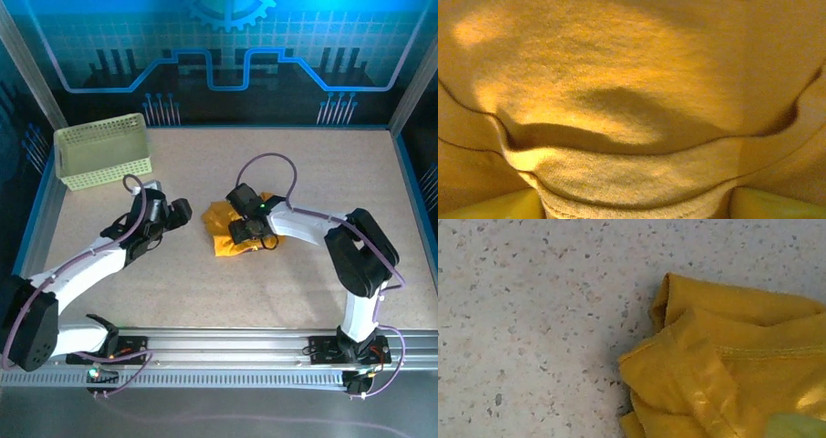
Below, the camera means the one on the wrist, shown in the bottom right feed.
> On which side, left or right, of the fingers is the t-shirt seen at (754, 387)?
Right, I think.
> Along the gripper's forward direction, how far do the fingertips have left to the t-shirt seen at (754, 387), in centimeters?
Something like 10.5 centimeters.
